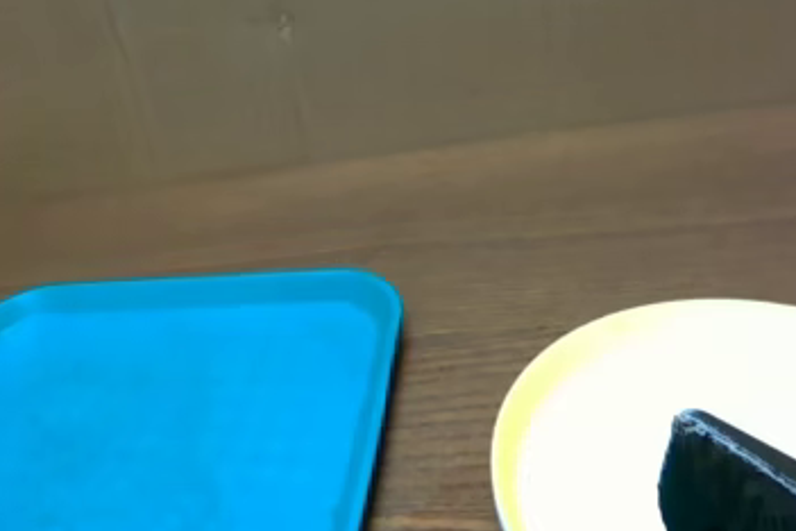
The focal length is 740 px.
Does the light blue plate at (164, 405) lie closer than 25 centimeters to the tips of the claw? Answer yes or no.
no
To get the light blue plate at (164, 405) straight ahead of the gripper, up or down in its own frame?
down
